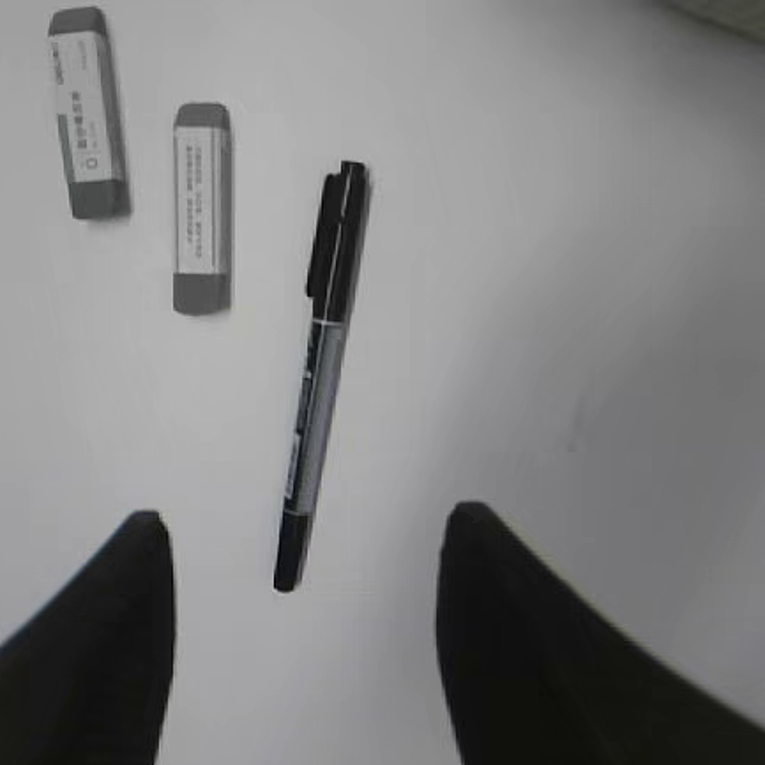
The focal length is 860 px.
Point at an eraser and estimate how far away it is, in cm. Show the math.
Pixel: (200, 287)
Edges: (203, 103), (203, 313)
Size in pixels = 313 - 103 = 210 px
Actual size ≈ 6.5 cm
Distance from the camera = focal length · actual size / size in pixels = 860 · 6.5 / 210 = 26.6 cm
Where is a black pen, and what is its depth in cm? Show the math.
Pixel: (345, 189)
Edges: (284, 591), (348, 161)
Size in pixels = √((348 - 284)² + (591 - 161)²) = 435 px
Actual size ≈ 14.0 cm
Distance from the camera = focal length · actual size / size in pixels = 860 · 14.0 / 435 = 27.7 cm
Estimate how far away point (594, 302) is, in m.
0.266
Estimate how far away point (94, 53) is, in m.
0.269
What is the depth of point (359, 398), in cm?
28.0
